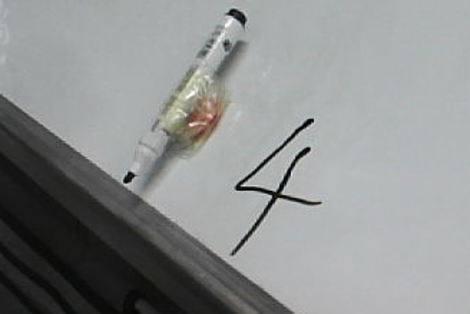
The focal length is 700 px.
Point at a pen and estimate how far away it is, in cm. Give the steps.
Pixel: (195, 105)
Opposite edges: (175, 92), (217, 120)
Size in the image = sqrt((217 - 175)**2 + (120 - 92)**2) = 50 px
True size ~ 3.0 cm
Distance from the camera = focal length * true size / size in the image = 700 * 3.0 / 50 = 42.0 cm
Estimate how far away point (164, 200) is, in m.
0.425
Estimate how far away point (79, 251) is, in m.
0.575
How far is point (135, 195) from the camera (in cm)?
43.8
